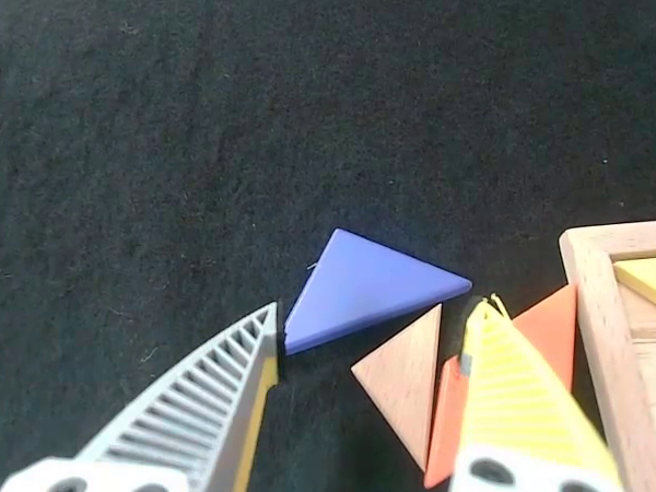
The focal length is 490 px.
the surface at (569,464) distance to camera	3 inches
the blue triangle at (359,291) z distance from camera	6 inches
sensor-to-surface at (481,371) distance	4 inches
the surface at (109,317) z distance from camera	7 inches
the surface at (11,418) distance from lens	7 inches
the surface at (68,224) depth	8 inches
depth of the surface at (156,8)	9 inches
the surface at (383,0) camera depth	9 inches
